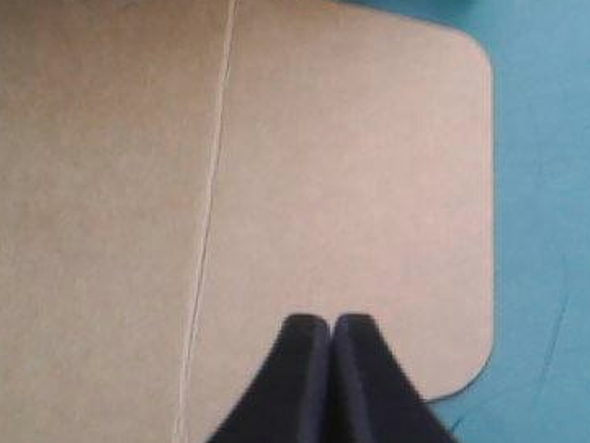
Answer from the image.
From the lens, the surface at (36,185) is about 29.4cm away.
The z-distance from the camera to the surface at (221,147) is 28.8cm.
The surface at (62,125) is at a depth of 30.0cm.
